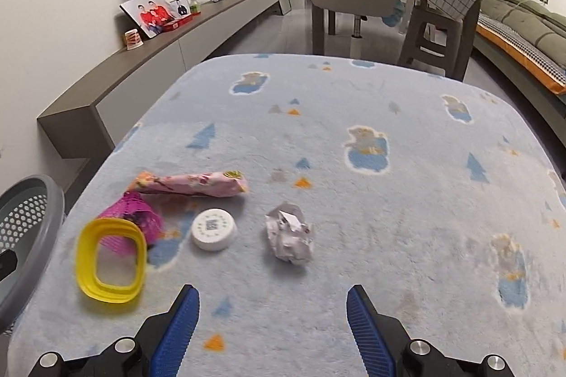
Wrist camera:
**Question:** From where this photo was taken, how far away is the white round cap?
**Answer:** About 239 millimetres

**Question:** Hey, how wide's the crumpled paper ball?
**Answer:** About 37 millimetres

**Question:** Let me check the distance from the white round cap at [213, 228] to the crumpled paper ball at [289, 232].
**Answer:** About 69 millimetres

